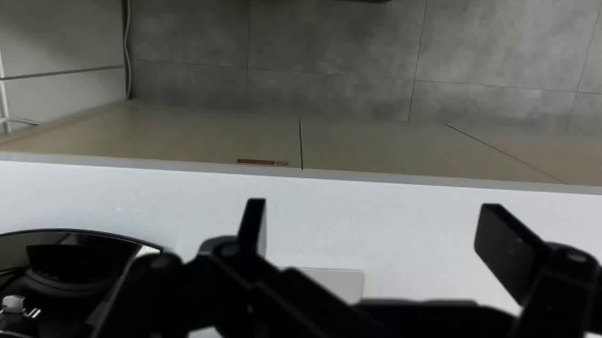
How far away does the point at (117, 103) sit from the point where this was shot? [cm] 133.6 cm
Along the viewing direction, how far away is the white counter at (384, 223)? [cm] 63.9 cm
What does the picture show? A black gripper reaches over a white surface, with a round black object at the left, beige panels beyond and grey tiles at the back.
What's the spatial distance between the point at (156, 68) and the point at (297, 17)? [cm] 55.5 cm
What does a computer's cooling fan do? It moves air to carry heat away from the computer's parts.
how far is it the point at (251, 282) to the white counter at (384, 223)
[cm] 56.7 cm
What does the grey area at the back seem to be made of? Stone-look tiles
